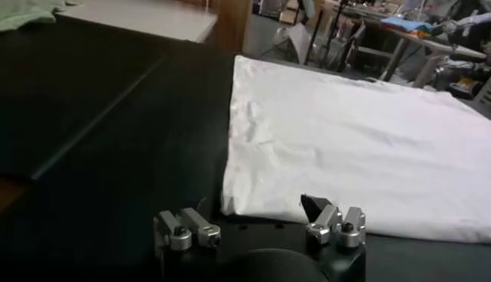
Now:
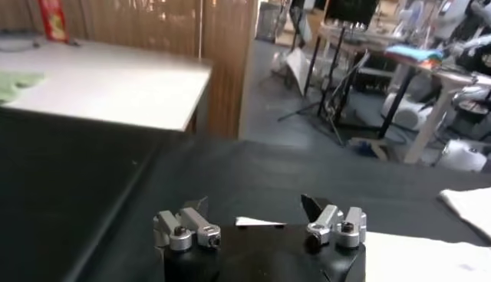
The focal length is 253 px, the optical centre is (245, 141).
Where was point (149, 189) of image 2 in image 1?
[173, 62]
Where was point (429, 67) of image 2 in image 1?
[417, 37]
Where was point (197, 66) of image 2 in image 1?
[204, 12]
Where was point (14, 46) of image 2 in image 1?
out of view
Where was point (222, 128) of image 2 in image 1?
hidden
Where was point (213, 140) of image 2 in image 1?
[218, 48]
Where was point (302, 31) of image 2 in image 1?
[306, 4]
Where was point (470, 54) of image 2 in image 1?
[465, 33]
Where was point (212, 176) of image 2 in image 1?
[217, 62]
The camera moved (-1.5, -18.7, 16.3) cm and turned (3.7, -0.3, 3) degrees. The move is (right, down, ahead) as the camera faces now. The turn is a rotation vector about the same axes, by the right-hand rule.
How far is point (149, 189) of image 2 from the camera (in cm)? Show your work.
Match in image 1: (173, 62)
Lens distortion: small
Without the rotation = (173, 62) rotated by (-3.7, 0.3, -3) degrees = (172, 83)
Parallax in y = 83 − 189 = -106 px
Pixels from centre = 83 − 141 = -58 px
Depth = (focal length × move down − pixels from centre × move ahead) ÷ parallax = (253 × (-18.7) − (-58) × 16.3) ÷ (-106) = (-4731.1 − (-945.4)) ÷ (-106) = -3785.7 ÷ (-106) = 35.7 cm
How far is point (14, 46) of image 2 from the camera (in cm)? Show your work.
Match in image 1: out of view, so can't triangulate
Estimated depth ≈ 78.9 cm
